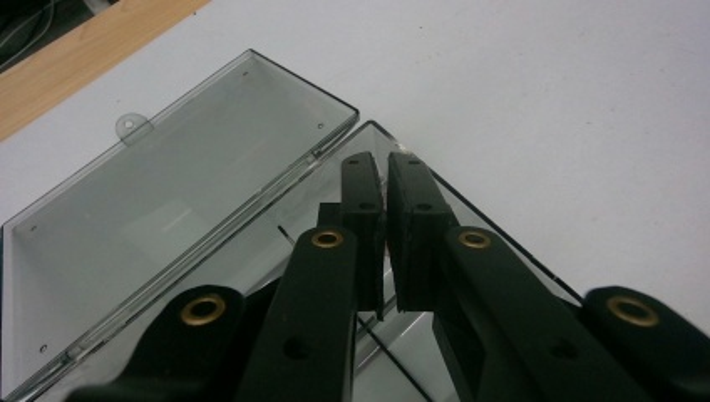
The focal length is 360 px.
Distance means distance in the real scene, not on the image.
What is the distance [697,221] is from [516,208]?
0.273ft

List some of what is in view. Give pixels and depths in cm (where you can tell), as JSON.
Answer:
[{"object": "lid", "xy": [169, 201], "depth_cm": 21.0}, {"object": "box", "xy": [493, 223]}]

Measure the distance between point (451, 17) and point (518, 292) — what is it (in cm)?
23.4

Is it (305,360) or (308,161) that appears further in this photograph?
(308,161)

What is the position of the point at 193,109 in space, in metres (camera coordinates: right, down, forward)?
(-0.106, -0.060, 0.237)

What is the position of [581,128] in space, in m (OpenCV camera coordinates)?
(0.127, -0.041, 0.202)

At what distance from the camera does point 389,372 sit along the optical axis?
6.38 inches

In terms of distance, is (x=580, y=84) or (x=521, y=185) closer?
(x=521, y=185)

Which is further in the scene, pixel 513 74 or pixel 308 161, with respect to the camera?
pixel 513 74

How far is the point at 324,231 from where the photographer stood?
8.1cm

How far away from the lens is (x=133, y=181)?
219mm

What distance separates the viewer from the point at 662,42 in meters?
0.218

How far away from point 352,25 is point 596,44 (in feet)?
0.514

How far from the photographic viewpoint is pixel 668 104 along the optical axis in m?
0.201

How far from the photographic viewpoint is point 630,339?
0.055 metres

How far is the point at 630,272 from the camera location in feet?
0.554

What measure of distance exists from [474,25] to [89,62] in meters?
0.294

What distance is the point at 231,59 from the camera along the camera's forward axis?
9.91 inches
